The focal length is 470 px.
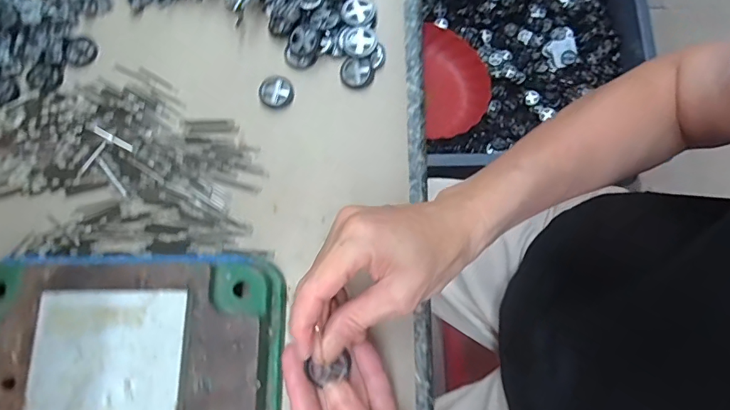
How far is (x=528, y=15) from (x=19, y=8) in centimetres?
79.0

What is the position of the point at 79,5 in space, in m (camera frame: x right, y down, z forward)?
(-0.245, -0.171, 0.407)

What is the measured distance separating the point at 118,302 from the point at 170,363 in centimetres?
5.2

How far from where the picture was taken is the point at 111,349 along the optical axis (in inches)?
11.38

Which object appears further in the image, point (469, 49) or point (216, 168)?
point (469, 49)

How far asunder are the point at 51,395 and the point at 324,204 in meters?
0.210

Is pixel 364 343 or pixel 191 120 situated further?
pixel 191 120

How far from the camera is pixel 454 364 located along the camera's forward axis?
87.2cm

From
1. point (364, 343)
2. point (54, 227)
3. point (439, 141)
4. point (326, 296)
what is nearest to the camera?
point (326, 296)

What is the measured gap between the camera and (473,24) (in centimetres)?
91.0

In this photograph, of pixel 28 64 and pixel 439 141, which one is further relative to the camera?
pixel 439 141

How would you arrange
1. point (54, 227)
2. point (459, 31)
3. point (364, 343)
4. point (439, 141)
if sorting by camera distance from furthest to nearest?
1. point (459, 31)
2. point (439, 141)
3. point (54, 227)
4. point (364, 343)

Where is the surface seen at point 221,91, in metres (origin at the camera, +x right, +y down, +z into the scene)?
(-0.119, -0.095, 0.393)

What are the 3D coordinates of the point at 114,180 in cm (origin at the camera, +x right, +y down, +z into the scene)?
(-19.6, -1.9, 36.9)

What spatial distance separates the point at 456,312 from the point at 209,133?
0.343 m

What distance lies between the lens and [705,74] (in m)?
0.290

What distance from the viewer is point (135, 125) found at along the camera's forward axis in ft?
1.254

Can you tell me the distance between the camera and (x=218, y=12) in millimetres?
410

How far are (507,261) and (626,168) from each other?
198 mm

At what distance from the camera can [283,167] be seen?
373 mm

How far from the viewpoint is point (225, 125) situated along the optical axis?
1.259ft

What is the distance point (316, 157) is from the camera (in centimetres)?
37.5

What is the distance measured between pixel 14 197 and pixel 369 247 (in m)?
0.307
